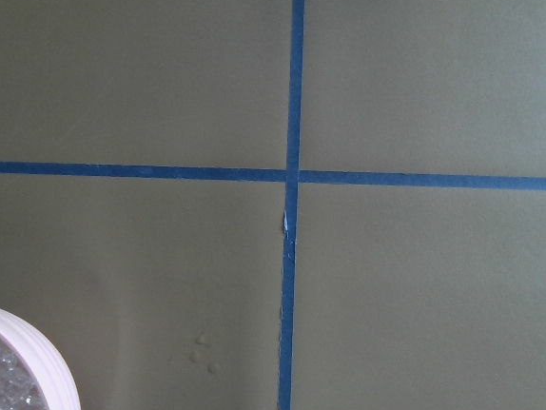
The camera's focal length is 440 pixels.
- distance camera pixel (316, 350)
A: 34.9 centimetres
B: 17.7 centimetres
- A
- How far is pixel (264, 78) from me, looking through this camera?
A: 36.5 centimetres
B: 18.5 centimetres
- A
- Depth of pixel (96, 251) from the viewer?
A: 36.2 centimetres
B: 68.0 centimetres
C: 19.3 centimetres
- A
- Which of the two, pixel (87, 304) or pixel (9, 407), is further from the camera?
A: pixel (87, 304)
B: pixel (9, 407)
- A
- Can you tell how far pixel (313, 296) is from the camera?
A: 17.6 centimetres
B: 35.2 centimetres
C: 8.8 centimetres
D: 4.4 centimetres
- B
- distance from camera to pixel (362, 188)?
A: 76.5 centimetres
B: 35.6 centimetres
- B
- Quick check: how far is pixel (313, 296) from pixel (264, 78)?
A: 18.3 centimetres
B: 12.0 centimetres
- A
